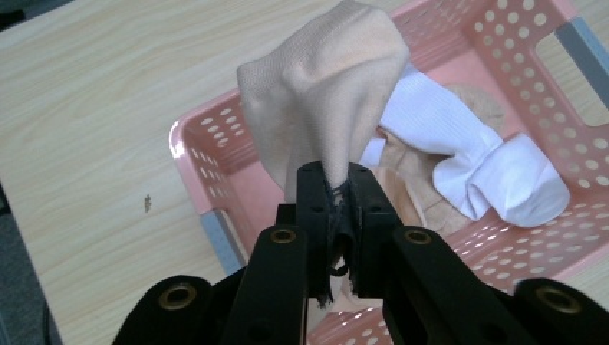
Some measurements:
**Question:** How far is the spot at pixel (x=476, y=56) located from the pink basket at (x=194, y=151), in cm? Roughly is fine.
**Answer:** Roughly 28 cm

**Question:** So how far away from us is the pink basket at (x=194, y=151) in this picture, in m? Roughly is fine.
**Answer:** Roughly 0.22 m

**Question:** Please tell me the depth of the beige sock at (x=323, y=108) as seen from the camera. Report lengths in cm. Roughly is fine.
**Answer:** Roughly 11 cm

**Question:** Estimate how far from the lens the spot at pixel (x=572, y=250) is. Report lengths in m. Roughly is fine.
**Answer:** Roughly 0.21 m

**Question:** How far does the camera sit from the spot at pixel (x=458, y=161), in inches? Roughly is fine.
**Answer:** Roughly 10 in

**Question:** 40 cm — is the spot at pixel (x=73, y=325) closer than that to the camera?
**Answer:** Yes

